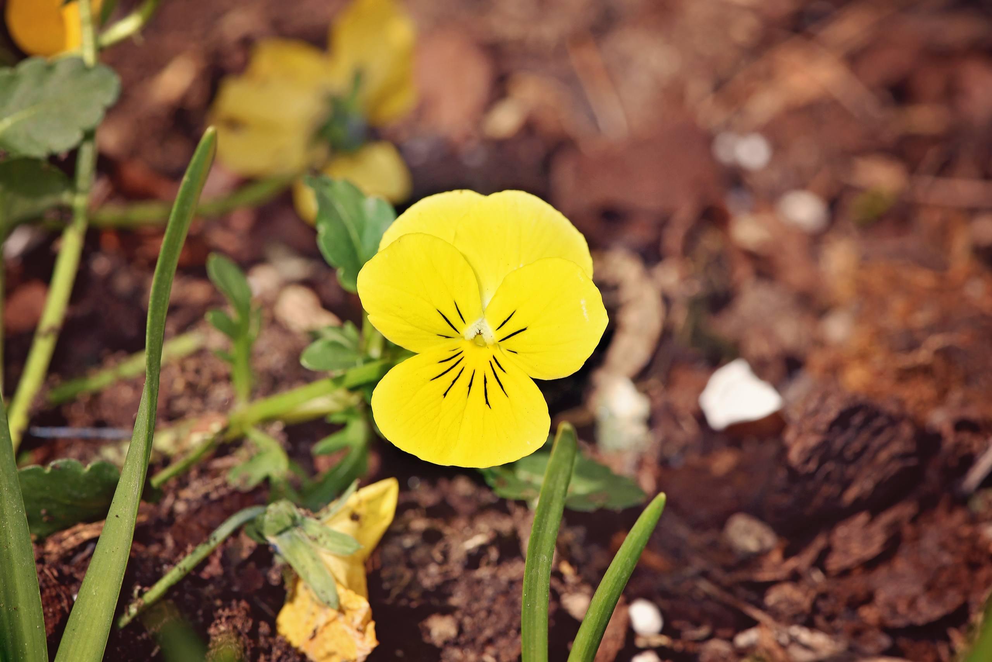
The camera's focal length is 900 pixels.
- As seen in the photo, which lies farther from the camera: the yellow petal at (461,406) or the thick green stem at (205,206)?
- The thick green stem.
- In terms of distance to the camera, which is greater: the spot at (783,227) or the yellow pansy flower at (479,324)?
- The spot at (783,227).
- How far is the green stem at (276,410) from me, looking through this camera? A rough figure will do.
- 5 inches.
